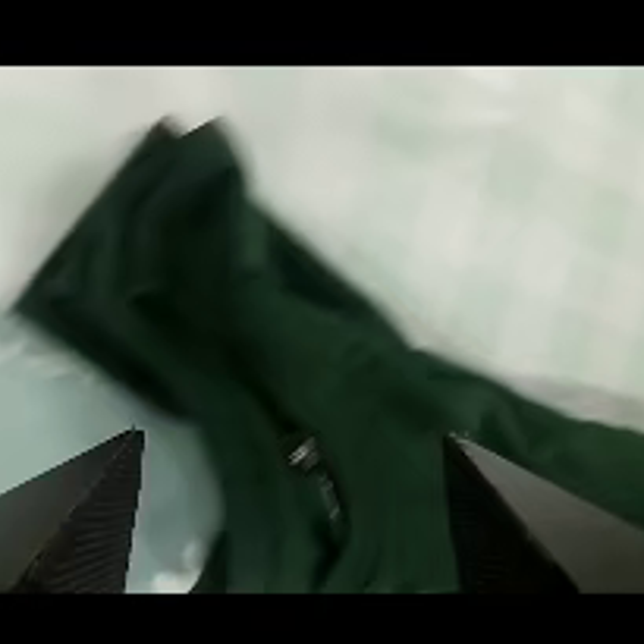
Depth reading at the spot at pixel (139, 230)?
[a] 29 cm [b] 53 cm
[a]
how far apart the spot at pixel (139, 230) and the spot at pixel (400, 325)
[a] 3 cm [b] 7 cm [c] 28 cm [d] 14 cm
[d]
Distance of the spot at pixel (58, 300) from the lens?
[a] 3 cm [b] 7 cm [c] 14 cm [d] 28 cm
[d]
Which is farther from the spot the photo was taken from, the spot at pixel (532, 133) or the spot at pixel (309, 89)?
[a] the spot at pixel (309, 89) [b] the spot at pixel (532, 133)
[b]
